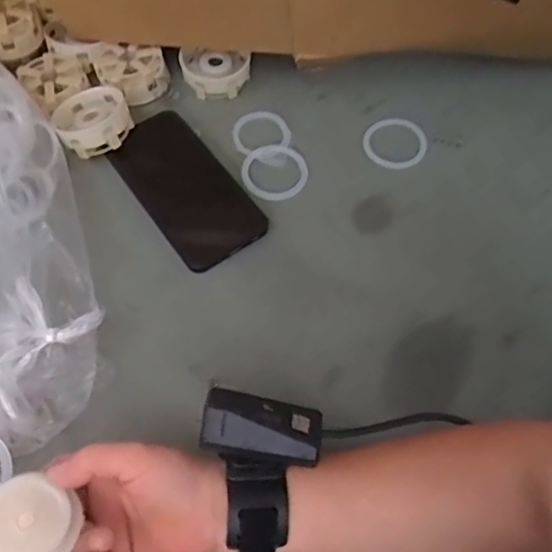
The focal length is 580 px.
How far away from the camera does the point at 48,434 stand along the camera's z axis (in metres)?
0.404

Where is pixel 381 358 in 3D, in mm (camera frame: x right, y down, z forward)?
(77, 60, 421)

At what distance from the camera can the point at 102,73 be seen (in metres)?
0.542

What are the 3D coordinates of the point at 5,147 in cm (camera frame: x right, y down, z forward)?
(-23.0, -11.0, 49.1)

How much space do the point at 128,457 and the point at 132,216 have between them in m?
0.225

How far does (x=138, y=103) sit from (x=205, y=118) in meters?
0.066

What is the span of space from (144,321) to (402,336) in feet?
0.637

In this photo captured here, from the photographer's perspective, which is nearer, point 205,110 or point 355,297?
point 355,297

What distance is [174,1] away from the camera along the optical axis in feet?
1.736

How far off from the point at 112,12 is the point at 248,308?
0.316 metres

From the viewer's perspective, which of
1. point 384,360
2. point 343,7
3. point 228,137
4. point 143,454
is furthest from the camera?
point 228,137

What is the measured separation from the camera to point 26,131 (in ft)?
1.636

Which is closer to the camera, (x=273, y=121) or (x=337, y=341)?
(x=337, y=341)

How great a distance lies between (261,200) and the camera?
0.504 m

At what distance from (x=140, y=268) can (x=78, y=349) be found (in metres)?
0.081

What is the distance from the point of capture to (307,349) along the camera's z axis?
430 mm

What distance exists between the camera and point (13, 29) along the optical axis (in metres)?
0.530

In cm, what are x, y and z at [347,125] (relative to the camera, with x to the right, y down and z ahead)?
(6.8, -14.4, 54.9)

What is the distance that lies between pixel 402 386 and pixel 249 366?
0.113 metres

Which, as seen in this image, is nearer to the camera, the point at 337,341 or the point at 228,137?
the point at 337,341

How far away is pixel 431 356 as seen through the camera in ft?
1.376

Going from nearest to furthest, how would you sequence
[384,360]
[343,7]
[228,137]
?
[384,360] → [343,7] → [228,137]

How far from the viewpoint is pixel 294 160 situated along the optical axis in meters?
0.519
